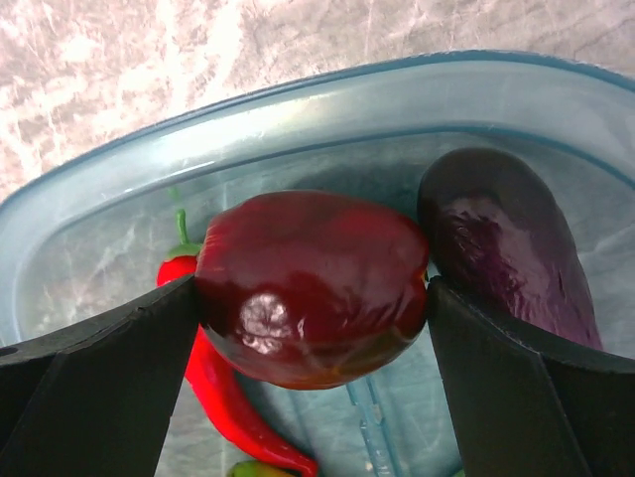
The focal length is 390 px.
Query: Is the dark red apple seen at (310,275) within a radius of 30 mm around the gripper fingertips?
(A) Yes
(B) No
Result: B
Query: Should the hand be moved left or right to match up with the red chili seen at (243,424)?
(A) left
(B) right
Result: A
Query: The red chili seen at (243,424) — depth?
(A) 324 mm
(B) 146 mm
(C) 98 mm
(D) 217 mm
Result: D
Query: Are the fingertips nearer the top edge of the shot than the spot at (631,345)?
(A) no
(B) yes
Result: B
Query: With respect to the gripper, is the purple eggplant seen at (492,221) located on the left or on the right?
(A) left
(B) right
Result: B
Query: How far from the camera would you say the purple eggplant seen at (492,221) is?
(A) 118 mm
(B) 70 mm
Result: A
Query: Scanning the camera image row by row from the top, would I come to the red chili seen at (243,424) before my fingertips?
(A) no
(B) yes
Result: A
